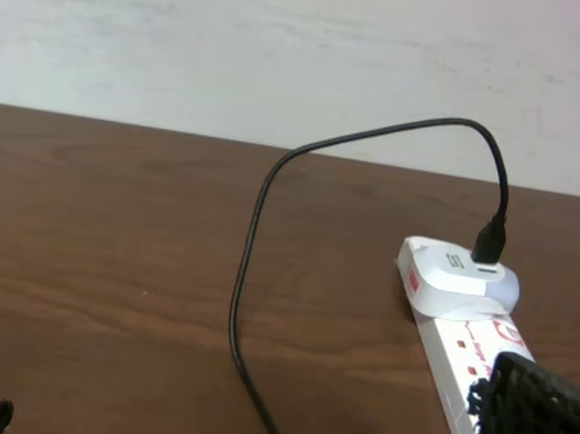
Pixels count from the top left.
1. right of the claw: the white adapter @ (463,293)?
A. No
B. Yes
B
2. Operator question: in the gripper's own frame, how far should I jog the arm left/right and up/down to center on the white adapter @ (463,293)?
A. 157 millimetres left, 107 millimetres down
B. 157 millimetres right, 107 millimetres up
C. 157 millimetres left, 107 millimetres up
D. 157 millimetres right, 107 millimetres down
D
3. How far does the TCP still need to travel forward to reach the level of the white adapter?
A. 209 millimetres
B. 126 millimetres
A
